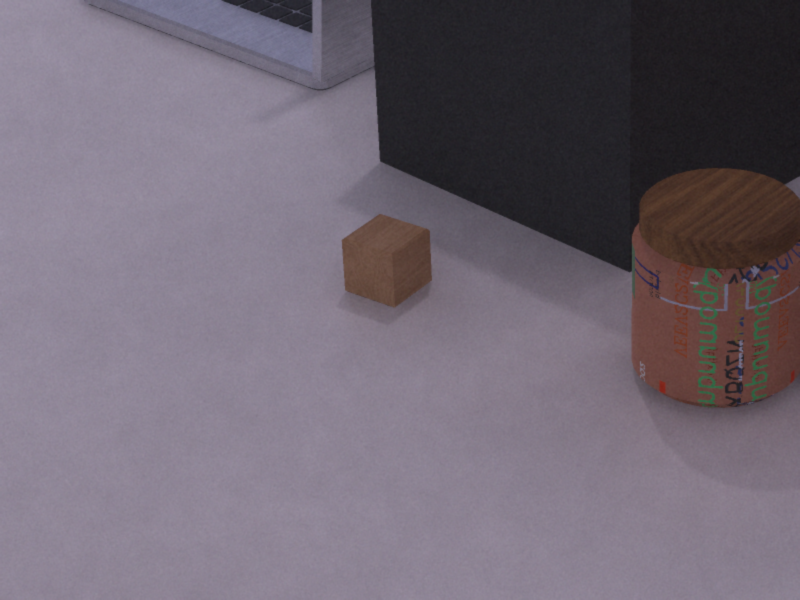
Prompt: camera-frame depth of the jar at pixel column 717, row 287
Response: 1.14 m

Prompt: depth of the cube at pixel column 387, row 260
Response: 1.27 m

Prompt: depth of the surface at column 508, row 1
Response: 1.29 m

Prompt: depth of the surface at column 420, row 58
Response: 1.36 m

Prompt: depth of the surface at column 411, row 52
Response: 1.36 m

